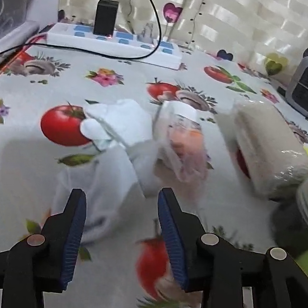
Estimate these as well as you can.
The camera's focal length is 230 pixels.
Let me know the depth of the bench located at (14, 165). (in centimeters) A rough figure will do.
~19 centimeters
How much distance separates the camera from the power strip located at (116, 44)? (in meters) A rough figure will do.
~0.38 meters
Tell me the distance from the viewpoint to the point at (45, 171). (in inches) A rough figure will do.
~8 inches
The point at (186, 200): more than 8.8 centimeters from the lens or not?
yes
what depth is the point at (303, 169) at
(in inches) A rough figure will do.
~9 inches
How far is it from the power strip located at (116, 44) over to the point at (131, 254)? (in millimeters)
~344 millimeters
